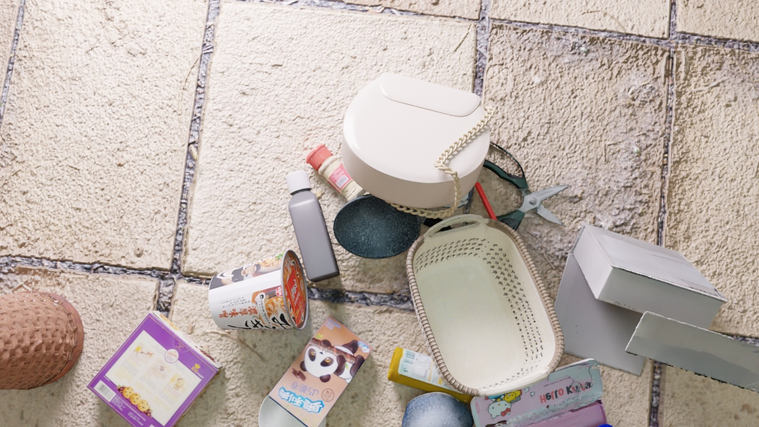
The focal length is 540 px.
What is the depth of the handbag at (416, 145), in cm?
79.8
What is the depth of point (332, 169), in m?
0.868
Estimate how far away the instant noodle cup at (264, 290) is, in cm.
83.2
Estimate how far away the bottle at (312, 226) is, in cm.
85.9
